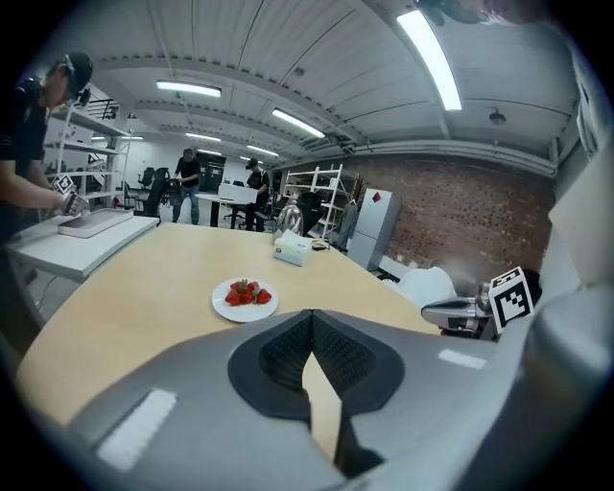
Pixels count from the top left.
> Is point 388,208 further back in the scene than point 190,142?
no
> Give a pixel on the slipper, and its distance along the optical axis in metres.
I can't spot any slipper.
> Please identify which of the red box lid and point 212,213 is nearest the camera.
This image doesn't seem to have a red box lid in it.
